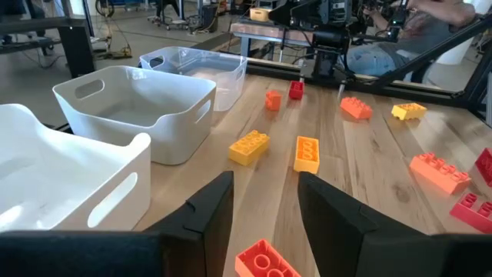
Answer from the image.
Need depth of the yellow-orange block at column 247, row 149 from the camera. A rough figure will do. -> 14 in
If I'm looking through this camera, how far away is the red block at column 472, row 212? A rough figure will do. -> 11 in
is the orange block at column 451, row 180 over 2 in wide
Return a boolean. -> false
